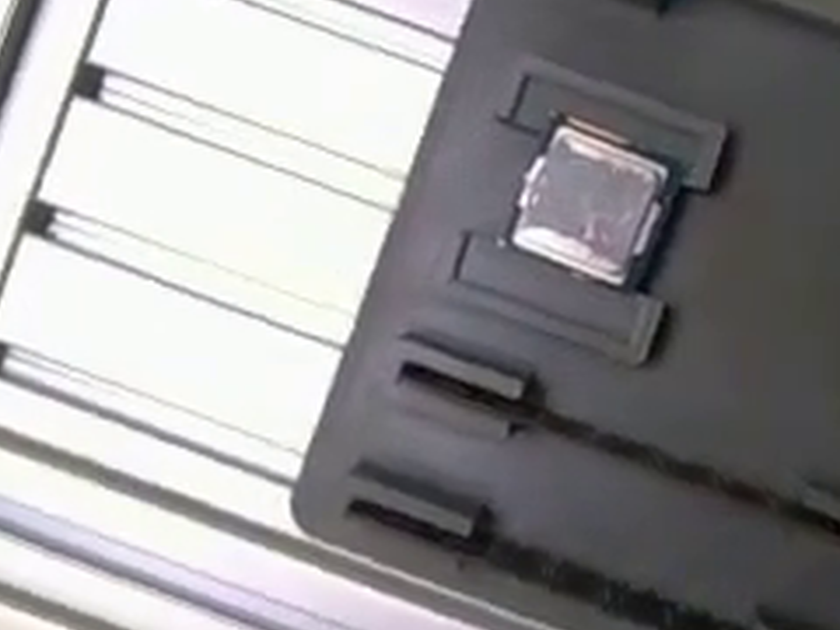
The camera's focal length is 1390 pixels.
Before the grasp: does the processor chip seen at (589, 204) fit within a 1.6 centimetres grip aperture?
Nope.
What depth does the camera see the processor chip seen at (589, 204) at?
It's about 34.8 centimetres away.
